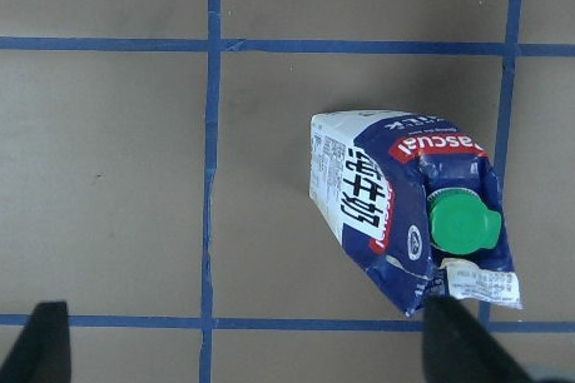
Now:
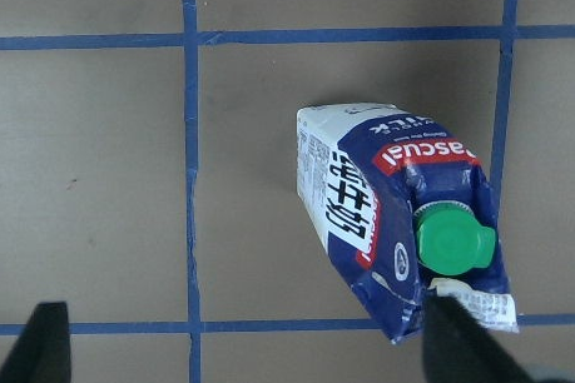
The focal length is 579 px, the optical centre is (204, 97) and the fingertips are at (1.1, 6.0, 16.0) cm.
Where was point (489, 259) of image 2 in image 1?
[495, 240]
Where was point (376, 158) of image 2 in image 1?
[392, 148]
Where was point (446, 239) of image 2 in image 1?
[456, 221]
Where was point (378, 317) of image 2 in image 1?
[392, 295]
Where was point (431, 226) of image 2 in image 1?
[443, 209]
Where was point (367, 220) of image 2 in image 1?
[381, 210]
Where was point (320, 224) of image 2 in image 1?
[334, 218]
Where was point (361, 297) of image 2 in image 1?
[375, 279]
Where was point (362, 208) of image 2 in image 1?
[376, 199]
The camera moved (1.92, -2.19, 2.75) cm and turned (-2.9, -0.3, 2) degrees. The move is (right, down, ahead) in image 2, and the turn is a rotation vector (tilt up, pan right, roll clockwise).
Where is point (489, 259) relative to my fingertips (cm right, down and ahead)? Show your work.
Same point in image 1: (495, 240)
Lens distortion: small
Without the rotation = (495, 240) rotated by (2.9, 0.3, -2) degrees = (500, 199)
Disparity in y = 199 - 259 = -60 px
Pixels from centre = 199 - 97 = 102 px
Depth = (focal length · move down - pixels from centre · move ahead) / disparity = (579 · (-2.19) - 102 · 2.75) / (-60) = (-1268.01 - 280.5) / (-60) = -1548.51 / (-60) = 25.8 cm
Right of the camera = (x - centre x) · depth / focal length = (489 - 204) · 25.8 / 579 = 12.7 cm
Down from the camera = (y - centre y) · depth / focal length = (259 - 97) · 25.8 / 579 = 7.2 cm
Offset = (right, down, depth) - fingertips = (12.7, 7.2, 25.8) - (1.1, 6.0, 16.0) = (11.6, 1.2, 9.8) cm
Is that point where the fingertips would close? no
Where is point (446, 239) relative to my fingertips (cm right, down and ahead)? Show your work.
Same point in image 1: (456, 221)
Lens distortion: small
Without the rotation = (456, 221) rotated by (2.9, 0.3, -2) degrees = (461, 182)
Disparity in y = 182 - 239 = -57 px
Pixels from centre = 182 - 97 = 85 px
Depth = (focal length · move down - pixels from centre · move ahead) / disparity = (579 · (-2.19) - 85 · 2.75) / (-57) = (-1268.01 - 233.75) / (-57) = -1501.76 / (-57) = 26.3 cm
Right of the camera = (x - centre x) · depth / focal length = (446 - 204) · 26.3 / 579 = 11.0 cm
Down from the camera = (y - centre y) · depth / focal length = (239 - 97) · 26.3 / 579 = 6.5 cm
Offset = (right, down, depth) - fingertips = (11.0, 6.5, 26.3) - (1.1, 6.0, 16.0) = (9.9, 0.5, 10.3) cm
Is that point where the fingertips would close? no
